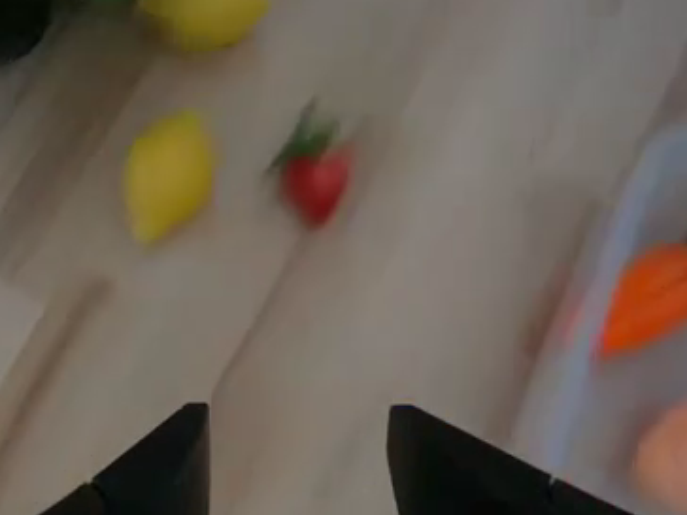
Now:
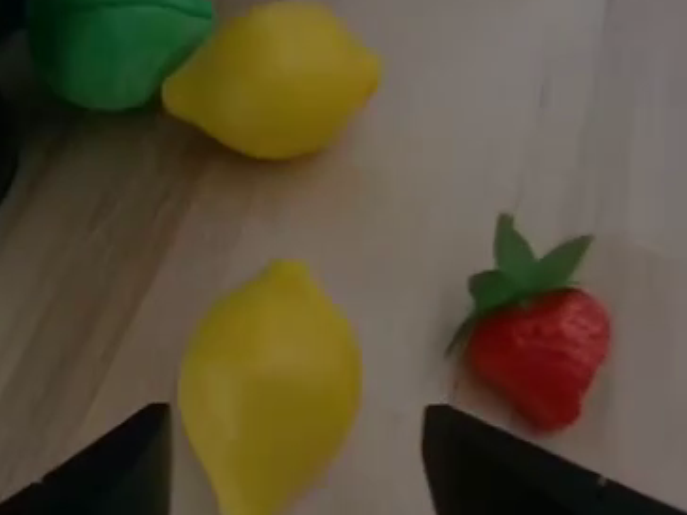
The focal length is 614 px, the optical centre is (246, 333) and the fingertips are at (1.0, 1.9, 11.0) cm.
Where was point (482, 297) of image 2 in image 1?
[285, 153]
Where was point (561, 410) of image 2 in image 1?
[317, 219]
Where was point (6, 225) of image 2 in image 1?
[37, 66]
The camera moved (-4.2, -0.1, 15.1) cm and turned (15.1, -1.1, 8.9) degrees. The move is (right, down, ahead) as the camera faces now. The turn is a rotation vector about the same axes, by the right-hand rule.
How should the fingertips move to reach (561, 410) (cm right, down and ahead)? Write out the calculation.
In image 1: (317, 219)
Lens distortion: small
Without the rotation = (317, 219) rotated by (-15.1, 1.1, -8.9) degrees = (322, 371)
Disparity in x = 322 - 561 = -239 px
Pixels from centre = 322 - 246 = 76 px
Depth = (focal length × move right - pixels from centre × move ahead) / disparity = (614 × (-4.2) - 76 × 15.1) / (-239) = (-2578.8 - 1147.6) / (-239) = -3726.4 / (-239) = 15.6 cm
Right of the camera = (x - centre x) × depth / focal length = (561 - 246) × 15.6 / 614 = 8.0 cm
Down from the camera = (y - centre y) × depth / focal length = (410 - 333) × 15.6 / 614 = 2.0 cm
Offset = (right, down, depth) - fingertips = (8.0, 2.0, 15.6) - (1.0, 1.9, 11.0) = (7.0, 0.1, 4.6) cm
Is that point where the fingertips would close? no
